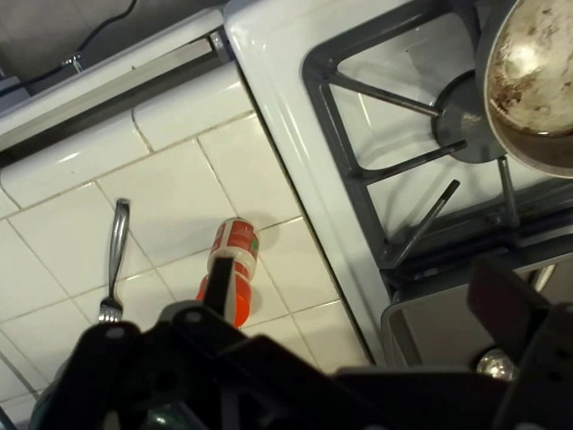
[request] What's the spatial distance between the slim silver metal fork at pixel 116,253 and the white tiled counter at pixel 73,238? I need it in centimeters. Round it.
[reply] 5 cm
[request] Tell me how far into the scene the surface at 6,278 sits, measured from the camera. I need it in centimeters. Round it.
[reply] 48 cm
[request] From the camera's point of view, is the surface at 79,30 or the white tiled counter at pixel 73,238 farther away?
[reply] The surface at 79,30
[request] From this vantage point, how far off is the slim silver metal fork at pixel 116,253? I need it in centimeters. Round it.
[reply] 45 cm
